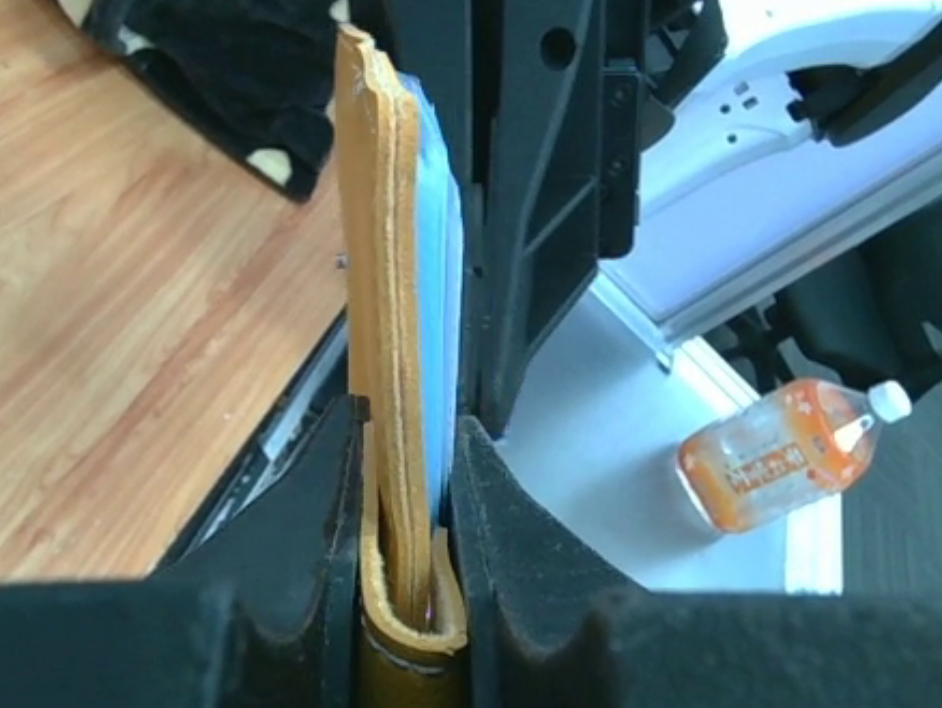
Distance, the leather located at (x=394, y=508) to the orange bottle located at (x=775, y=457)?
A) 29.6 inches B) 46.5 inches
A
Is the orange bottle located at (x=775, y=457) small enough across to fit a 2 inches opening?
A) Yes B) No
B
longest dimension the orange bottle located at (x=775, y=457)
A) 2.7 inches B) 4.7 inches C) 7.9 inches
C
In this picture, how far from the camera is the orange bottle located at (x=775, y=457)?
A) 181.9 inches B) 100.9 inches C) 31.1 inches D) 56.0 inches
C
